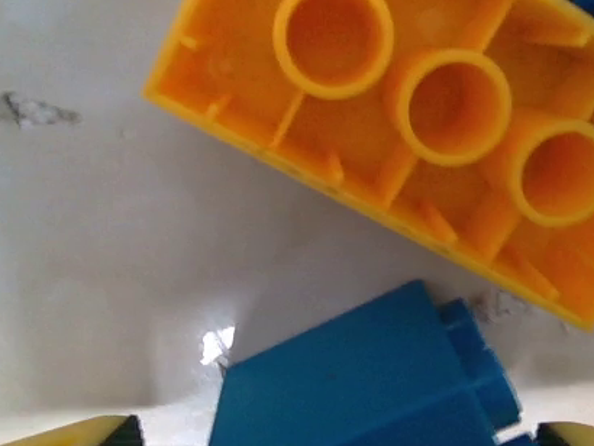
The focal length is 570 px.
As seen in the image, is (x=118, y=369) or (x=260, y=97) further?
(x=118, y=369)

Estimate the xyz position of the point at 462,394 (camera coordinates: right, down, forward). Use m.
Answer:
(0.020, 0.021, 0.067)

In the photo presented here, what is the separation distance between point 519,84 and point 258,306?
0.05m

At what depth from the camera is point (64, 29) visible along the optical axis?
0.276 ft

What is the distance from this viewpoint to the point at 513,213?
0.233ft

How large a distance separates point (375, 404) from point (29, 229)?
0.06 m

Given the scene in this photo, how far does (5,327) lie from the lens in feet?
0.33

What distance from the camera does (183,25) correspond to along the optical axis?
6.1cm

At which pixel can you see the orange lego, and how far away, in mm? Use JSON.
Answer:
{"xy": [444, 119], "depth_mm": 82}

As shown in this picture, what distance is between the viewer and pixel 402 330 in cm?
8.4

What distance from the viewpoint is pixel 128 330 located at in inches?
3.91

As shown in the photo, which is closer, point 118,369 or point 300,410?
point 300,410

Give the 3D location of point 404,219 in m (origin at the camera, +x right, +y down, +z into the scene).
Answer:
(0.013, 0.000, 0.070)

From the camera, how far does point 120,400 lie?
10.4cm

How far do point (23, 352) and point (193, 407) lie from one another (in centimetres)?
3.1

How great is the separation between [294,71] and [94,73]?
0.04m

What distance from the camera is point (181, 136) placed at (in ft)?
0.29
